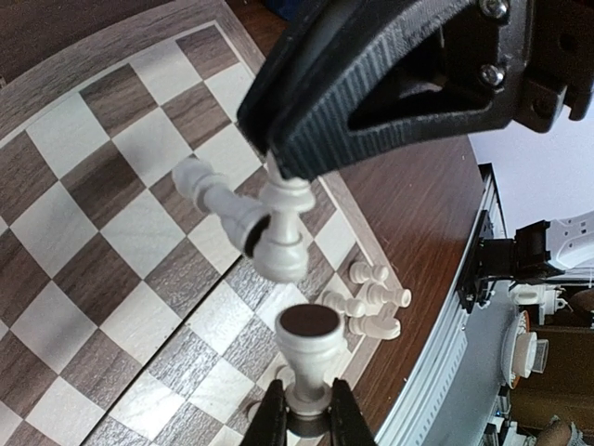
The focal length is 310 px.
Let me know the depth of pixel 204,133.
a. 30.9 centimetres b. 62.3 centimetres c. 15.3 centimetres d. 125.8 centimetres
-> c
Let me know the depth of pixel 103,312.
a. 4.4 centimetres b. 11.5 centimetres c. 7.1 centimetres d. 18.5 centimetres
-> b
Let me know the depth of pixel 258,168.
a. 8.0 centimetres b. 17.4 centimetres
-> b
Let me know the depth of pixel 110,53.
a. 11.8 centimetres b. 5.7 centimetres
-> a
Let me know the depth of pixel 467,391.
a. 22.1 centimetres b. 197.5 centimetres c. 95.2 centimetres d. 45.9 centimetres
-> d
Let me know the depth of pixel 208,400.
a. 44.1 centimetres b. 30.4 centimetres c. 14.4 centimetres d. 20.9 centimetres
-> c
